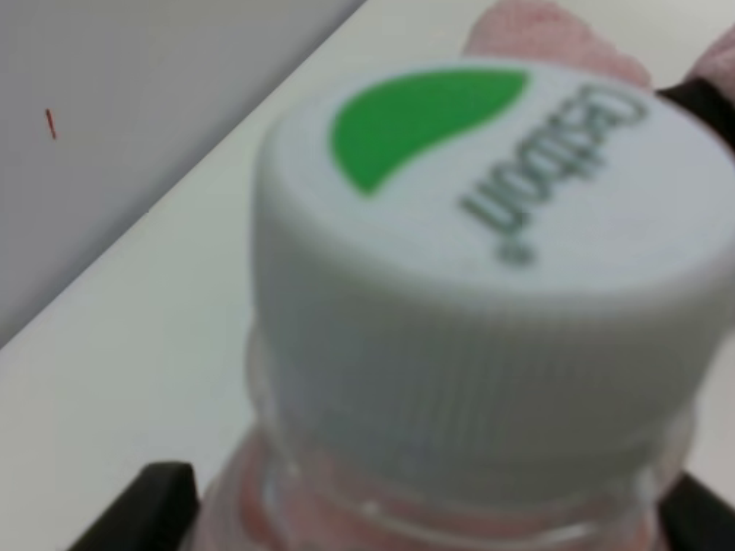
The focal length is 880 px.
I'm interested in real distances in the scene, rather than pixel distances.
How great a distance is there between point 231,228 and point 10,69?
4.42 inches

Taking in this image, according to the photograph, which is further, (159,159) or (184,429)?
(159,159)

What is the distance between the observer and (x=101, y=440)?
0.306 metres

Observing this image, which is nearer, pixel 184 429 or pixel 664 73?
pixel 184 429

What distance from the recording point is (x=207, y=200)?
41.7 centimetres

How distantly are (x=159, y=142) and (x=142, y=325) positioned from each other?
12.1 centimetres

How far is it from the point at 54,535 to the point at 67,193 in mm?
167

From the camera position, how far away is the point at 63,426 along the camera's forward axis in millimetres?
313

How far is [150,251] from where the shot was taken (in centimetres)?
39.0

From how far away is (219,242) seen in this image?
0.392 meters

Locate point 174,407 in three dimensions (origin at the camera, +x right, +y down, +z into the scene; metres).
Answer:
(-0.069, 0.047, 0.316)

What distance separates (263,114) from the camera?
48.1cm

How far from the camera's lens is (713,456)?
0.280m

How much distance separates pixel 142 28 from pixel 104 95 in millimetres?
37

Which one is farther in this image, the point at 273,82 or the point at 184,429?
the point at 273,82

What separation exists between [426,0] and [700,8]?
16.6 centimetres

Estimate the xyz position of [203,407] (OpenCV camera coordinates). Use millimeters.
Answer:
(-59, 47, 315)

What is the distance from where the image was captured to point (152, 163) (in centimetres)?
43.2

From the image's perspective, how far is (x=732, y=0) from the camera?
0.538m

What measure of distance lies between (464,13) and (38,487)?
397 mm

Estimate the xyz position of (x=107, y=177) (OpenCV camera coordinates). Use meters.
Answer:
(-0.121, -0.046, 0.409)
